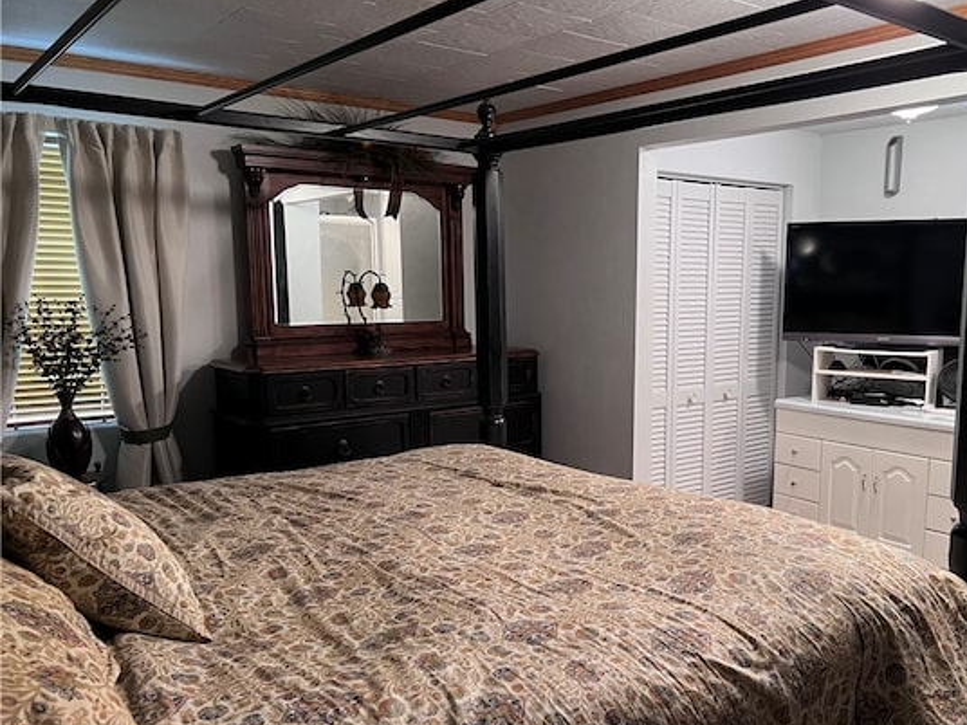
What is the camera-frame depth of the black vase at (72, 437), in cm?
323.0
